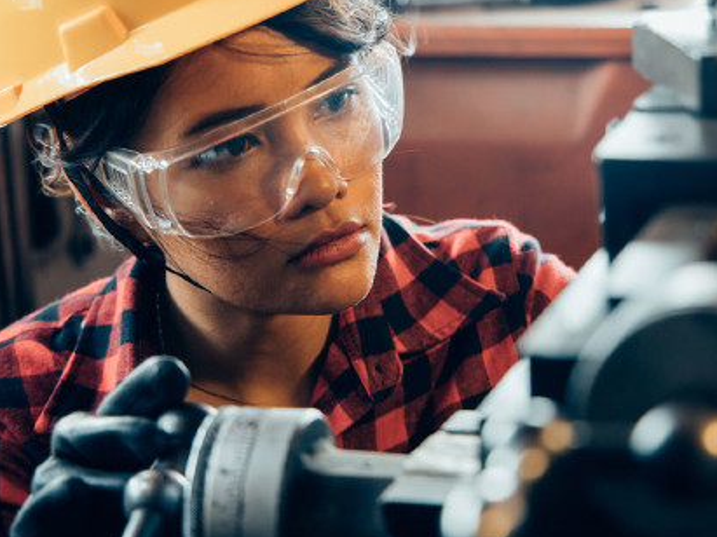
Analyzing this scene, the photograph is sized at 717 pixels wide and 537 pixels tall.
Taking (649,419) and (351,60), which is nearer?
(649,419)

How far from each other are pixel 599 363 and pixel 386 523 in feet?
0.52

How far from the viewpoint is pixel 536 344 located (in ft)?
2.24

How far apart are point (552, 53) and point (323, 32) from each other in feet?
5.37

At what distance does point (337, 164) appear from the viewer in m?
1.37

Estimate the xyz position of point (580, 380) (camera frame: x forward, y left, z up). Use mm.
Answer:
(600, -101, -51)

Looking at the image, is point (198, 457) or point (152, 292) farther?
point (152, 292)

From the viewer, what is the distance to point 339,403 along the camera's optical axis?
1643mm

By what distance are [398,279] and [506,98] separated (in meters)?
1.37

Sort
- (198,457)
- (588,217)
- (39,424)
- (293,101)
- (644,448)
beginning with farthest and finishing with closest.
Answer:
(588,217) > (39,424) > (293,101) > (198,457) > (644,448)

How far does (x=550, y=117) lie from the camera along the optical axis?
9.84ft

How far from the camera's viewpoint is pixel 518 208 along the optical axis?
303 cm

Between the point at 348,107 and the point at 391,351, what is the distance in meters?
0.39

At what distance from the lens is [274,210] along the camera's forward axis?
136cm

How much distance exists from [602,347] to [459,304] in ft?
3.75

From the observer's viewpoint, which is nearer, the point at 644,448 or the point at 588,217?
the point at 644,448

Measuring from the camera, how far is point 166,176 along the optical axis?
1.39 meters

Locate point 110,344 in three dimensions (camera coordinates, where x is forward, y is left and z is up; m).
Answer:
(1.65, 0.31, -0.10)

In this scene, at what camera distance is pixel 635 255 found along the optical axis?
2.29 ft

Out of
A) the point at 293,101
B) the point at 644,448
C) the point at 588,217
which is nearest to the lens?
the point at 644,448

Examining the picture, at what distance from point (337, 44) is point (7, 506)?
2.29ft

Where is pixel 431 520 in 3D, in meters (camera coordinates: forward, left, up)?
(0.66, -0.04, -0.13)

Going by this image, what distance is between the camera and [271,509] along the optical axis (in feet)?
2.23
